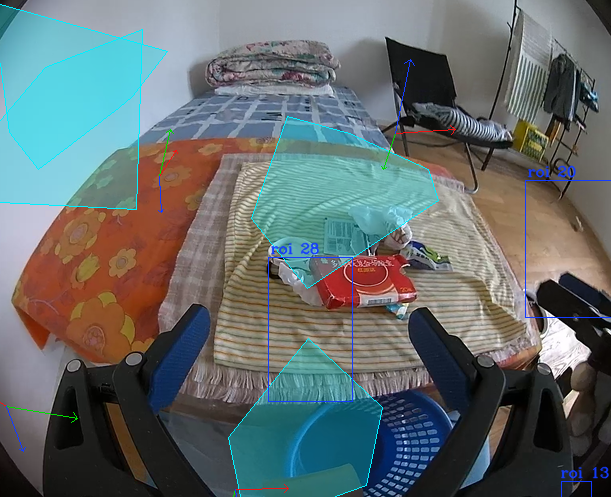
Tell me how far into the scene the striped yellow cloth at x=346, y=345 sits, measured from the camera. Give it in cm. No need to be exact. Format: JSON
{"value_cm": 29}
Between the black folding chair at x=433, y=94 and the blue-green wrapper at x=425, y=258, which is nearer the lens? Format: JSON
{"value": "blue-green wrapper"}
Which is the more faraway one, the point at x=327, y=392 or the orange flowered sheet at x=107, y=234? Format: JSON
{"value": "orange flowered sheet at x=107, y=234"}
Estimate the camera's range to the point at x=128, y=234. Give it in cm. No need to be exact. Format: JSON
{"value_cm": 39}
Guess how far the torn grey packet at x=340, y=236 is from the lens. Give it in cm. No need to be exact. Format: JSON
{"value_cm": 41}
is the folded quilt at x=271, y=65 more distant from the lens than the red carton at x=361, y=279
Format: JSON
{"value": true}
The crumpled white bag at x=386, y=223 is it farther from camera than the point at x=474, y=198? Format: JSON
{"value": false}
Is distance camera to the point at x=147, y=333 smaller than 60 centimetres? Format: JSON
{"value": true}
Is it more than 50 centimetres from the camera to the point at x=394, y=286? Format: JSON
{"value": false}
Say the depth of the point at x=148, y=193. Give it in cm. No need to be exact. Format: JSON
{"value_cm": 48}
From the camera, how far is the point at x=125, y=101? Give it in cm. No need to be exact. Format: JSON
{"value_cm": 62}
